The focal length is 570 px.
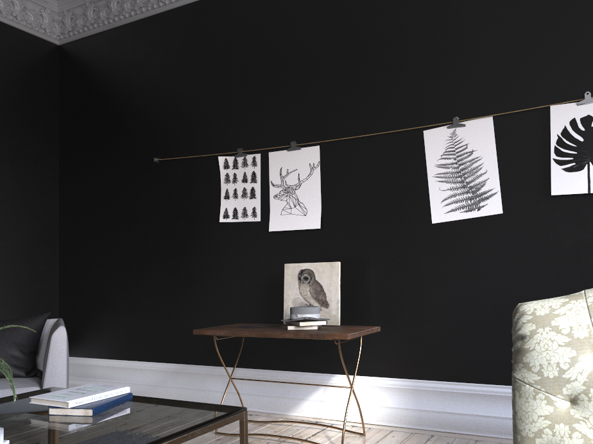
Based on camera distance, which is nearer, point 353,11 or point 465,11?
point 465,11

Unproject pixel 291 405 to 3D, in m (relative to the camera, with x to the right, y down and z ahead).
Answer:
(-0.04, 1.41, 4.31)

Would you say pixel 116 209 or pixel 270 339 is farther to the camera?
pixel 116 209

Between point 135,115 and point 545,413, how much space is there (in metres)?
4.52

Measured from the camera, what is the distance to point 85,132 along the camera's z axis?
18.6 ft

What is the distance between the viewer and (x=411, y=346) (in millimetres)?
3952

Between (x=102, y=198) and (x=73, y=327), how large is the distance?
4.28 feet

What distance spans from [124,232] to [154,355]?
118cm

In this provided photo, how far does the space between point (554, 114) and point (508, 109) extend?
28cm

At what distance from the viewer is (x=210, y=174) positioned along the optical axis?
16.0ft

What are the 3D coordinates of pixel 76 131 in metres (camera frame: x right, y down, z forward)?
(-2.21, -0.92, 5.71)

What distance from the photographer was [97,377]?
5.32m

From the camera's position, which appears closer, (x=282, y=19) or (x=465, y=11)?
(x=465, y=11)

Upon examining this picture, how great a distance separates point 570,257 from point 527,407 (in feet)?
6.41

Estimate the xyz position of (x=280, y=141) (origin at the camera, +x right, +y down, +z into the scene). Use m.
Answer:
(-0.13, -0.65, 4.58)

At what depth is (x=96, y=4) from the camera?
563 cm

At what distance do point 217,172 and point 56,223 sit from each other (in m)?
2.01

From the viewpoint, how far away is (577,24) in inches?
143

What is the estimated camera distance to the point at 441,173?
155 inches

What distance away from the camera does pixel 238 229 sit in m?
4.71

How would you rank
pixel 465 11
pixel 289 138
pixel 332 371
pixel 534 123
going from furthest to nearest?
pixel 289 138 > pixel 332 371 > pixel 465 11 > pixel 534 123

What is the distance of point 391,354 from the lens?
4017 mm

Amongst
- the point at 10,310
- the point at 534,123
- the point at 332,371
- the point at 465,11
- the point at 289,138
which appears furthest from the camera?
the point at 10,310
